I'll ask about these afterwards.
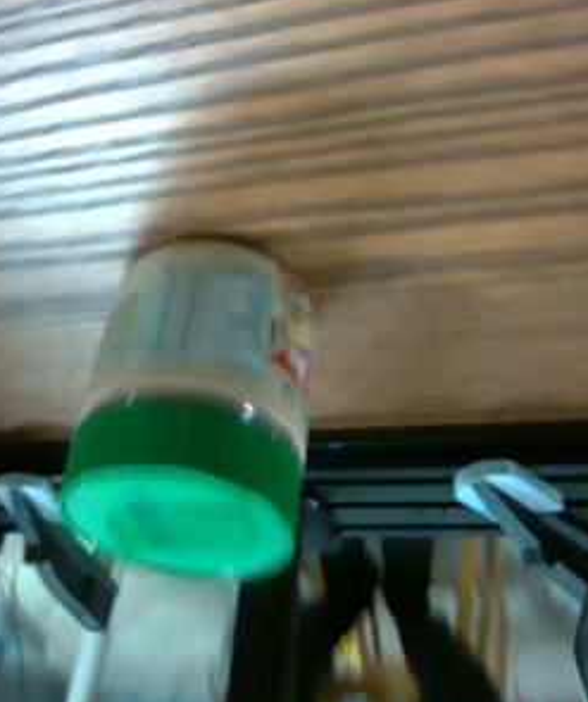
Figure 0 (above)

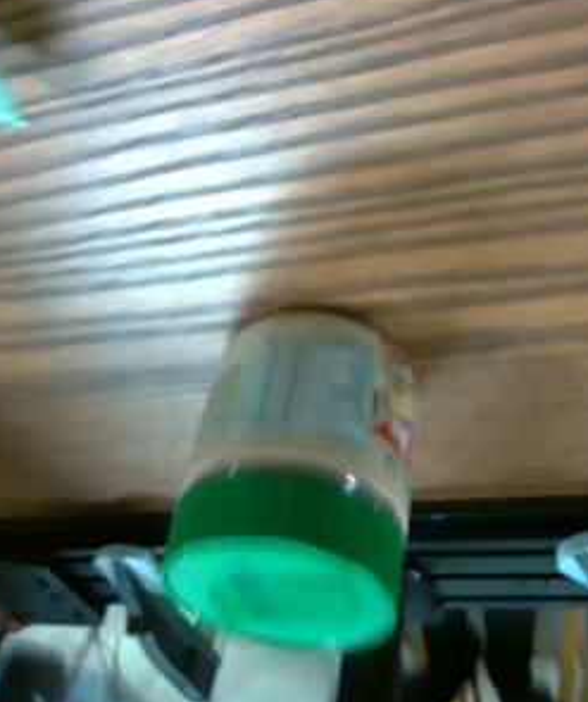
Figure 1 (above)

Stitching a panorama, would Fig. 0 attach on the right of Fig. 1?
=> yes
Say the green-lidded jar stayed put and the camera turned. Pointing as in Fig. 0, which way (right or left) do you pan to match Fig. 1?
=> left
